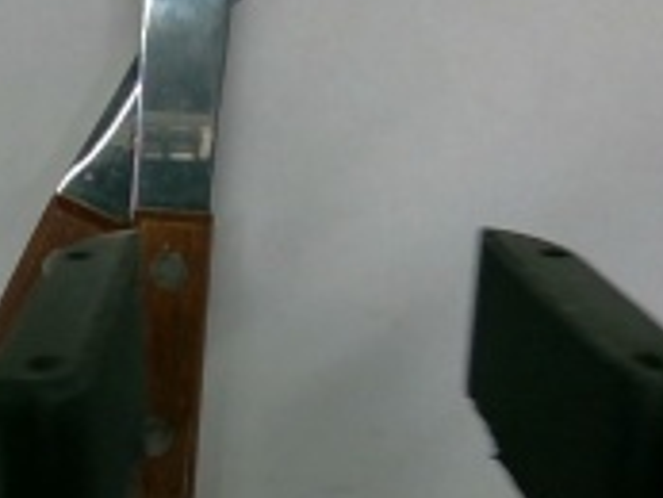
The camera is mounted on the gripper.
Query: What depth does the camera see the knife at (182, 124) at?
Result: 13.8 centimetres.
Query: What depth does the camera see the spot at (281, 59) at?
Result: 14.4 centimetres.
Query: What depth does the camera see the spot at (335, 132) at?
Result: 14.7 centimetres.
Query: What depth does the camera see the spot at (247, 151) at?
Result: 14.4 centimetres.
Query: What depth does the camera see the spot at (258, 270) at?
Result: 14.5 centimetres.
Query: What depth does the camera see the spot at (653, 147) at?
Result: 15.9 centimetres.
